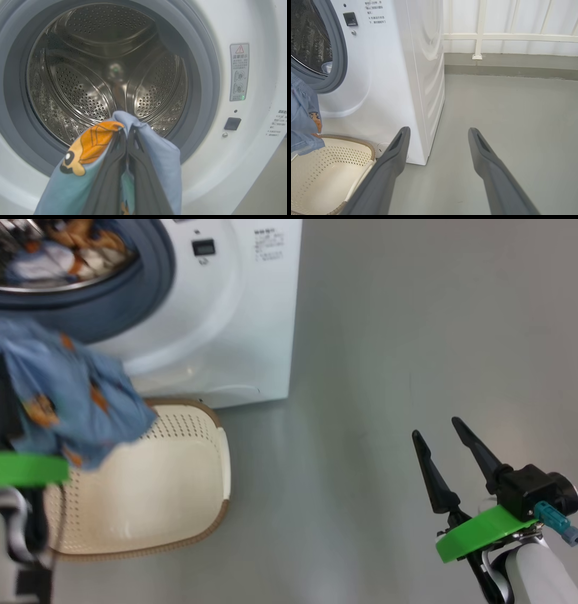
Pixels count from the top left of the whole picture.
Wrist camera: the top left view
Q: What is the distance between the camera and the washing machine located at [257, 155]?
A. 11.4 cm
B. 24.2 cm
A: B.
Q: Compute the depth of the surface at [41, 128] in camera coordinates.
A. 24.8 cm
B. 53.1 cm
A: A.
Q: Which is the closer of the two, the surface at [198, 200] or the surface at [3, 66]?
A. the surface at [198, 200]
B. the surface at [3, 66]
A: B.
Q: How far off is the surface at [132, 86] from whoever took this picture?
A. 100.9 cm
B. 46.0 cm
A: B.
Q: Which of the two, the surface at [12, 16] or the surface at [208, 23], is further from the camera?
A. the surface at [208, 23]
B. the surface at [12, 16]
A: A.
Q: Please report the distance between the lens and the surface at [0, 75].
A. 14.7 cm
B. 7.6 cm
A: A.
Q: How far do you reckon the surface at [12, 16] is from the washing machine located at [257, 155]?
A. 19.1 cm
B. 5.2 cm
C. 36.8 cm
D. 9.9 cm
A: C.
